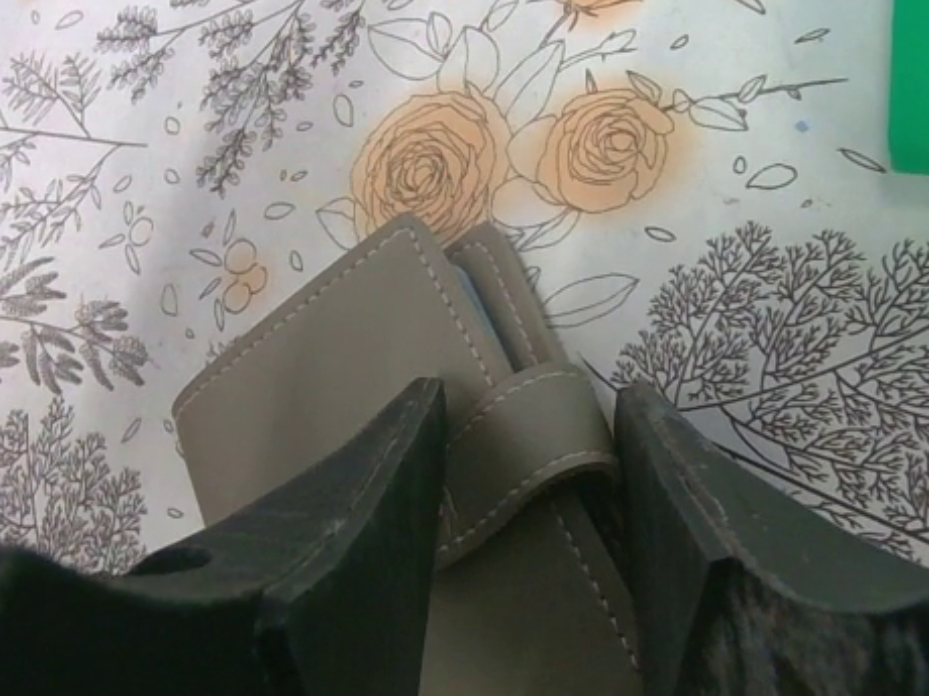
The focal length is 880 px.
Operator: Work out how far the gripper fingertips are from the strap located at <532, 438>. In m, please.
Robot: 0.011 meters.
